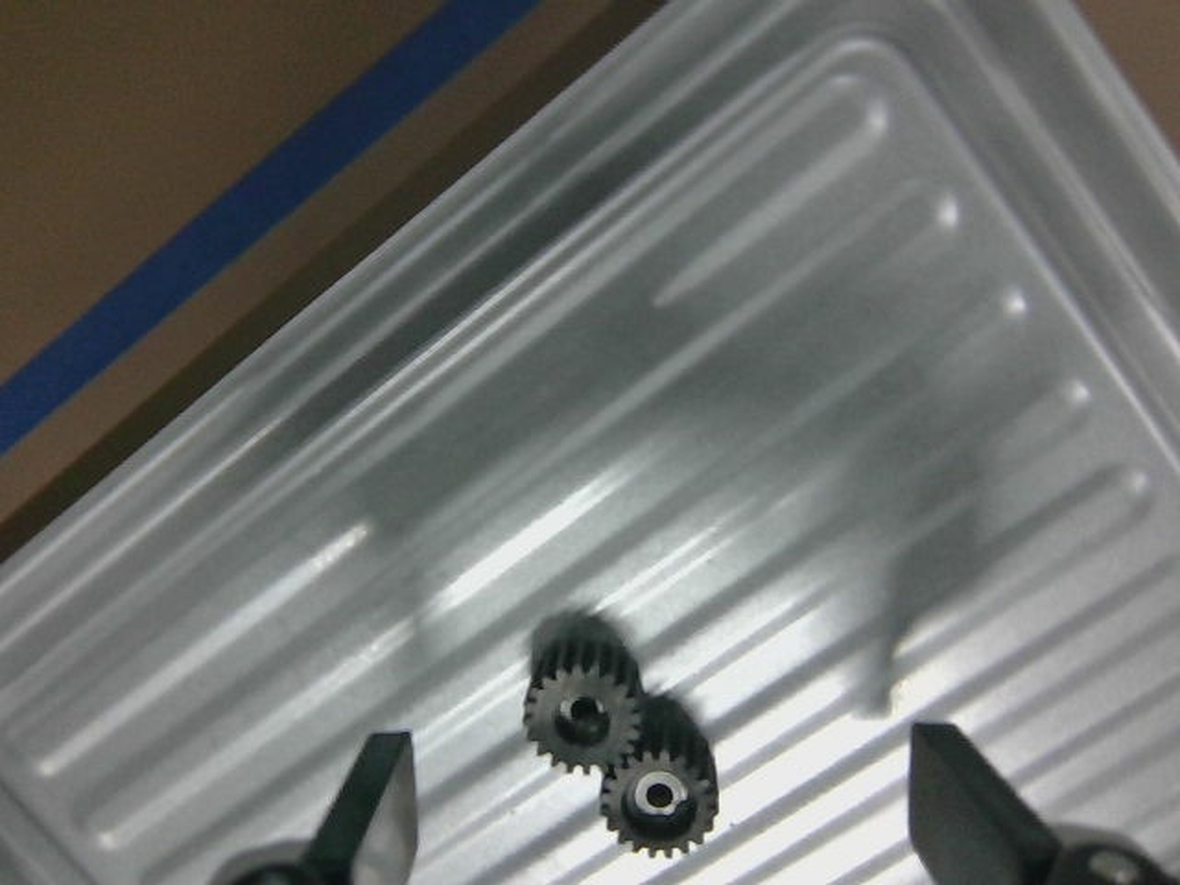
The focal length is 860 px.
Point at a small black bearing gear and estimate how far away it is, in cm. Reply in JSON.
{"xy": [660, 802], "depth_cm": 15.6}
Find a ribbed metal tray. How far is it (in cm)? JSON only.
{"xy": [771, 364], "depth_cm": 15.1}
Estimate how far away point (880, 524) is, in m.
0.155
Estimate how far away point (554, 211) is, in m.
0.148
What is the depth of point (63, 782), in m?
0.174
